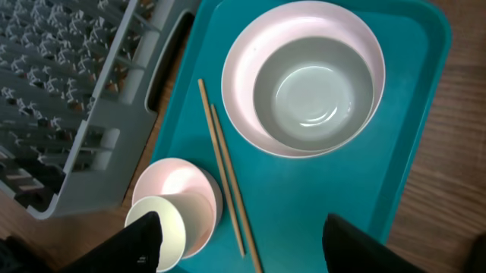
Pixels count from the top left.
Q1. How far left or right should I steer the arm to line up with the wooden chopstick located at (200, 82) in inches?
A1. 2.3 left

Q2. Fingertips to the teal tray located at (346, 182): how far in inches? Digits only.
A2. 8.7

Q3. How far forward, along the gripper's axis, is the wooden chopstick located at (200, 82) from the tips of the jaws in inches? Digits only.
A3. 10.7

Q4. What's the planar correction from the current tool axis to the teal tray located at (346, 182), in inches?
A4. 4.7 right and 3.7 down

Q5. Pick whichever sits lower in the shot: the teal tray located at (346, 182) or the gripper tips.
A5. the gripper tips

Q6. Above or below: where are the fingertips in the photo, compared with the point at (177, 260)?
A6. above

